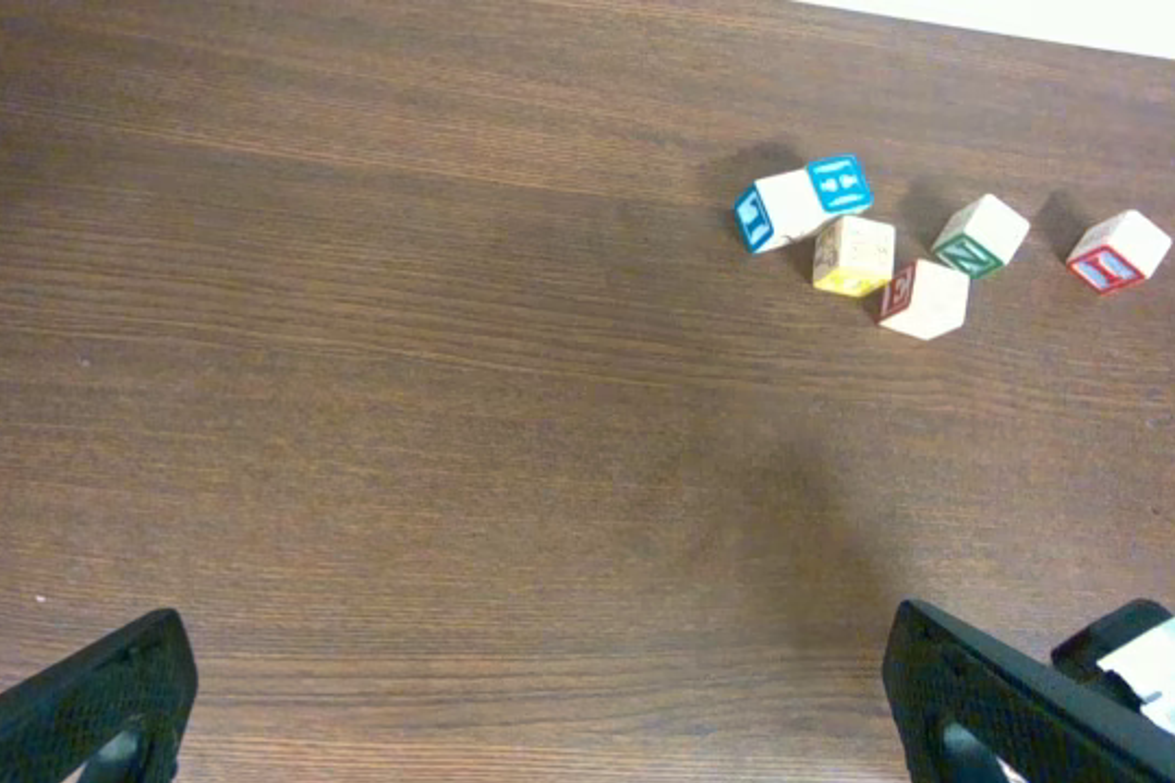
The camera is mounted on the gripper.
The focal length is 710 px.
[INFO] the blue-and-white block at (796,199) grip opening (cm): 3
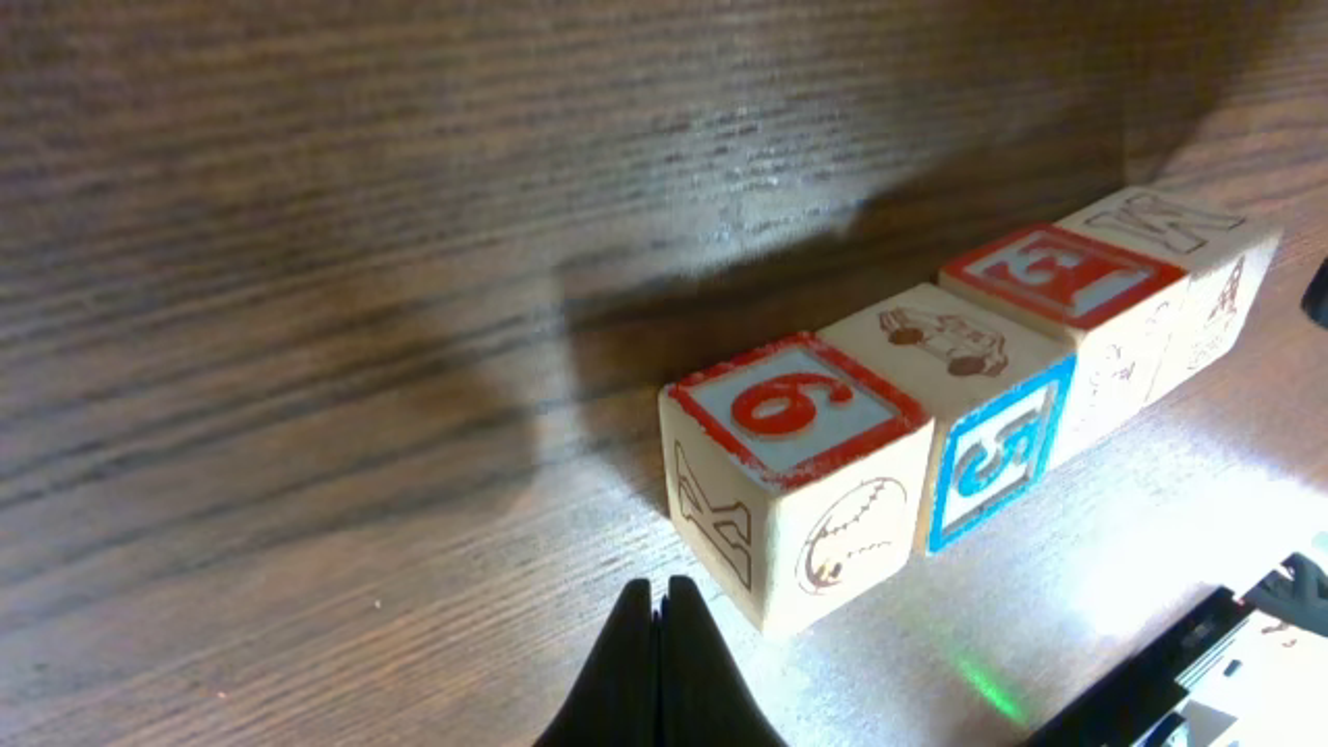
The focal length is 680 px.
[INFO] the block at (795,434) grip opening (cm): 4
